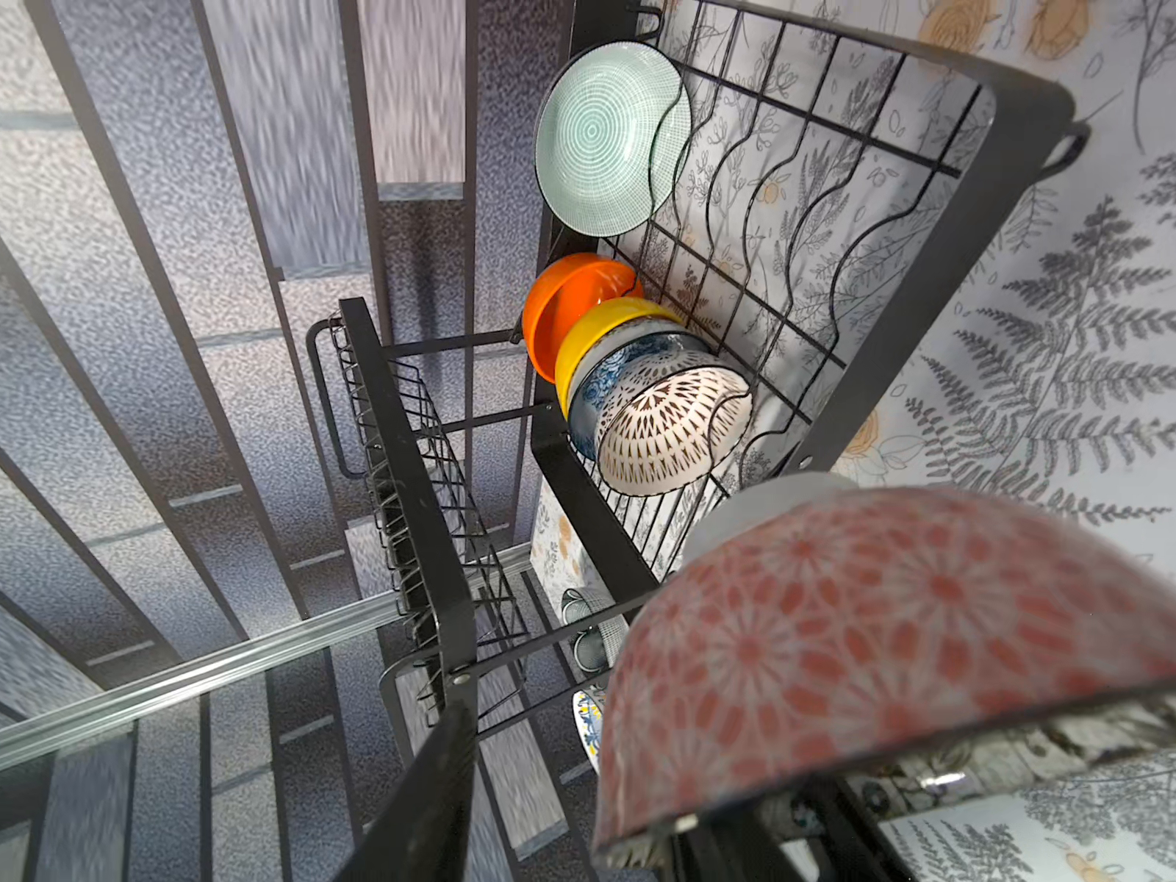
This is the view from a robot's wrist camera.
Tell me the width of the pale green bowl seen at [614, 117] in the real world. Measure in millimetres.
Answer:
106 mm
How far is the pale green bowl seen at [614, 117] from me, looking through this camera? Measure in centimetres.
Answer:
35 cm
